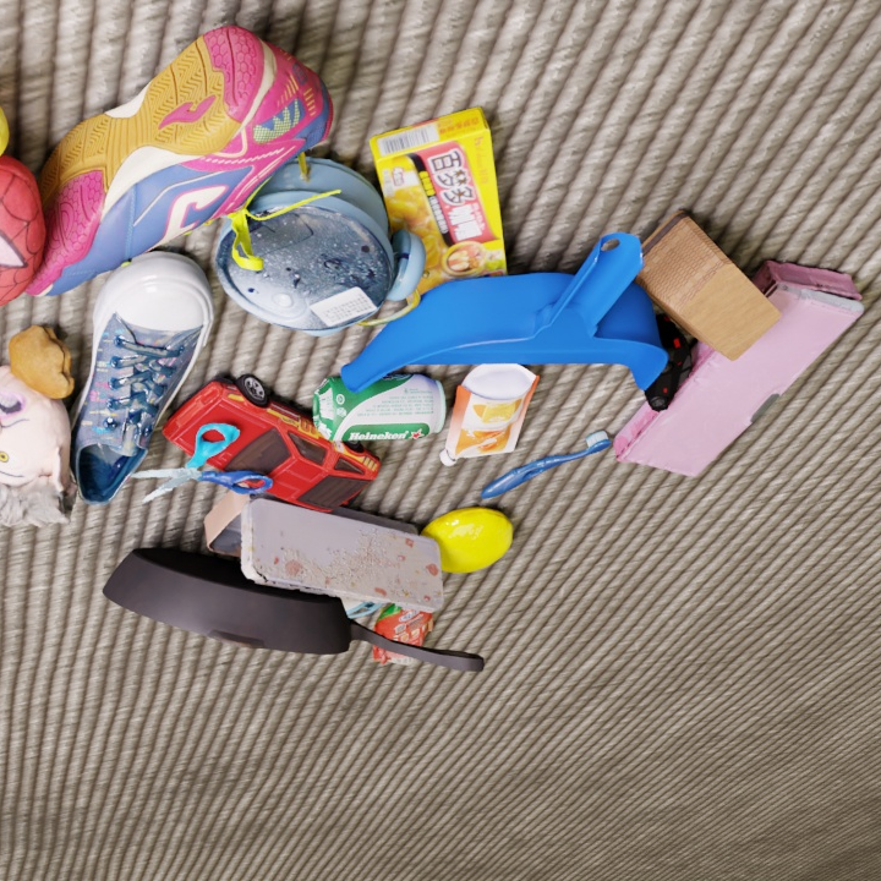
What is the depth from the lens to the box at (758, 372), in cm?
95.0
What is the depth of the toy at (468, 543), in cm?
110.7
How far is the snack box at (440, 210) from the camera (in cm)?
77.6
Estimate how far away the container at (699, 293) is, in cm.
83.5
